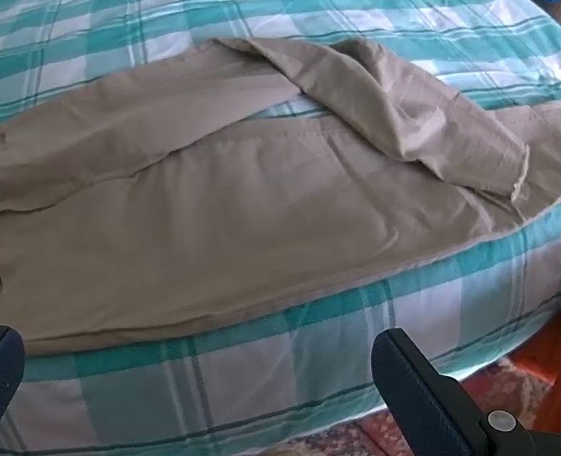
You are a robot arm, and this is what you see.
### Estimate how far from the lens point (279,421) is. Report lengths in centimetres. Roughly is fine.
Roughly 34 centimeters

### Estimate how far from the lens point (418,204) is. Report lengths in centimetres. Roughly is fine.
Roughly 40 centimeters

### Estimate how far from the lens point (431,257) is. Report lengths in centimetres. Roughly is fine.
Roughly 35 centimeters

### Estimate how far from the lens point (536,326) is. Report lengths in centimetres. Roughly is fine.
Roughly 43 centimeters

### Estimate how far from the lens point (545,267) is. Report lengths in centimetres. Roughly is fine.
Roughly 39 centimeters

